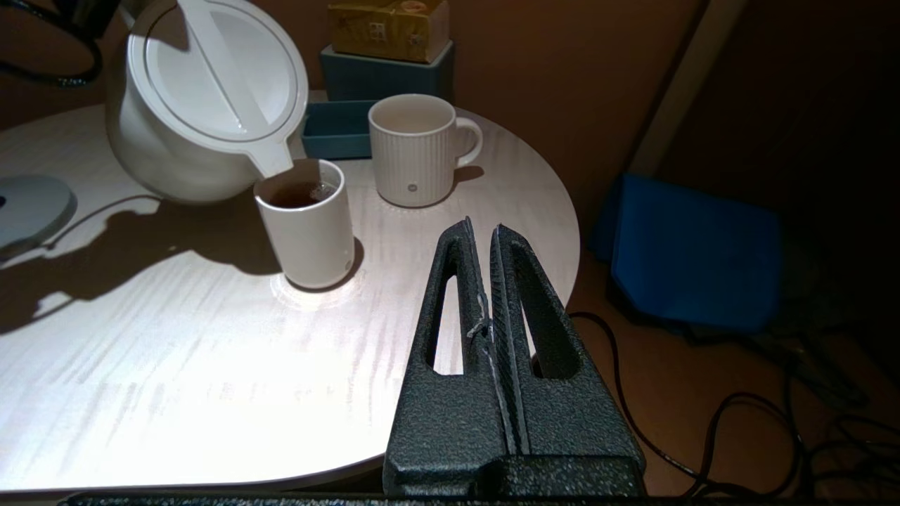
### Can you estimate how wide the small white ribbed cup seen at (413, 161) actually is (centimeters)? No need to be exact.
Around 12 cm across.

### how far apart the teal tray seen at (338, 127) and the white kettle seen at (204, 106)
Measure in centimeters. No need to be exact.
That's roughly 31 cm.

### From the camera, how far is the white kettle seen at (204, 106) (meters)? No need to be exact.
0.29 m or so.

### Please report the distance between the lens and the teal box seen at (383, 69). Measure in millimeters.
Approximately 583 mm.

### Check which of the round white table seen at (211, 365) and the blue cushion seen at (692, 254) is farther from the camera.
I'd go with the blue cushion.

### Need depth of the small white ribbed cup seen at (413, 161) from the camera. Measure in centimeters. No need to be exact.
45 cm or so.

